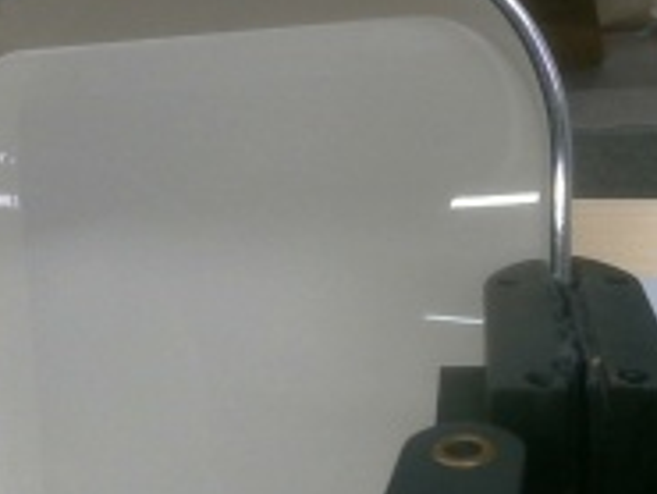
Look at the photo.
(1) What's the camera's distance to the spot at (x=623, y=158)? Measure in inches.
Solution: 62.7
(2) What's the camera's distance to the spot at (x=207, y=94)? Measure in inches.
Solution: 7.3
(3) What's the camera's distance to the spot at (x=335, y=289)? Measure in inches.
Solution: 6.8
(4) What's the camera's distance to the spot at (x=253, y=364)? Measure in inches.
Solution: 7.1
